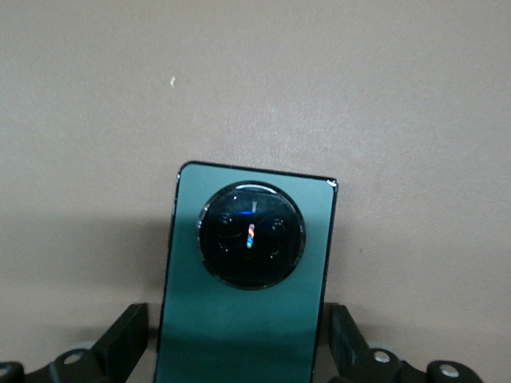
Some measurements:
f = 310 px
Am I, at my fingertips, closer than 3 cm to the phone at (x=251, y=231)?

no

